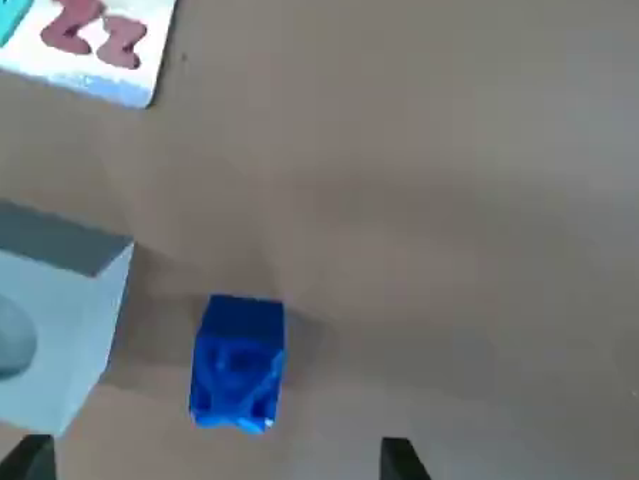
Q1. How far forward is the blue toy, measured from the fingertips along where the gripper points (inches)? Tell me briefly.
A1. Roughly 4.6in.

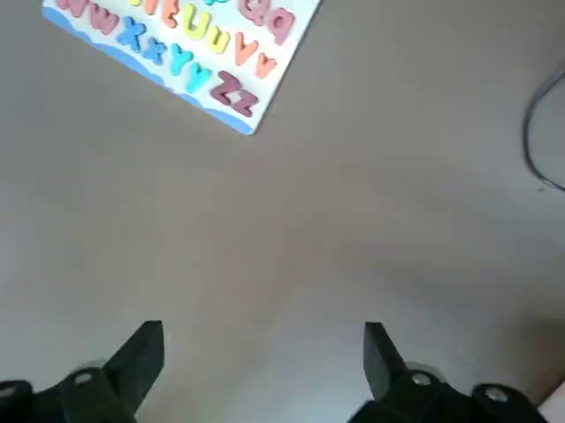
Q2. How far forward is the alphabet puzzle board at <185, 44>, measured from the fingertips along where the gripper points (inches)? Tell me briefly.
A2. Roughly 10.3in.

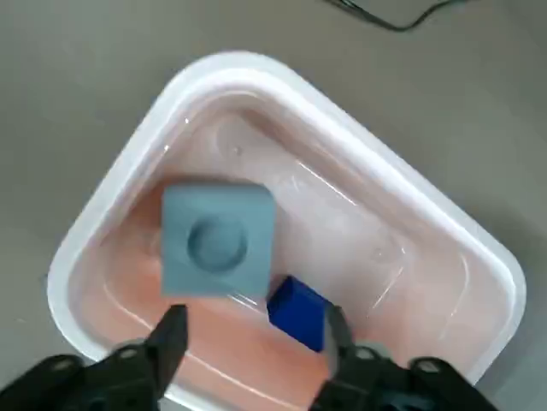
Q3. How far forward is the blue toy, measured from the fingertips along where the gripper points (inches)? Tell me briefly.
A3. Roughly 7.7in.

